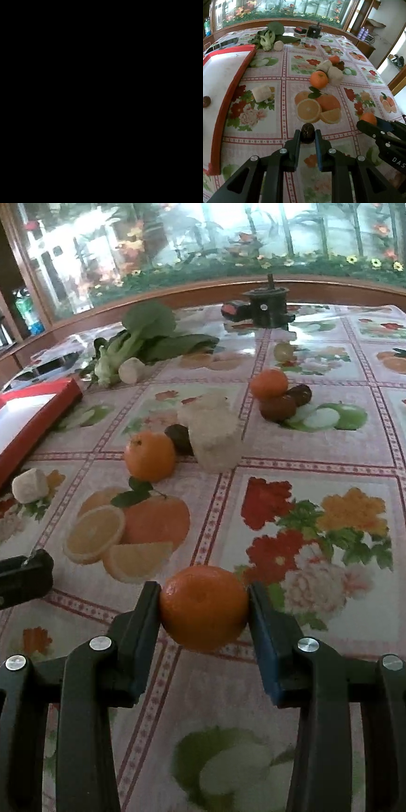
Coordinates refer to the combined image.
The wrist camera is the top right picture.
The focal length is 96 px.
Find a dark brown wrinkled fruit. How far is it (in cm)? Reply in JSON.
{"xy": [308, 132], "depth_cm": 11.1}
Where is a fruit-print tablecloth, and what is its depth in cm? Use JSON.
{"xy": [309, 109], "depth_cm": 16.4}
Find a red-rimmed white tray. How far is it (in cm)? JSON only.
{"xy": [235, 81], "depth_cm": 13.1}
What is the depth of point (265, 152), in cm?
11.3
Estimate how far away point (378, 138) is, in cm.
9.8
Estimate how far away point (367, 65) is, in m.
0.317
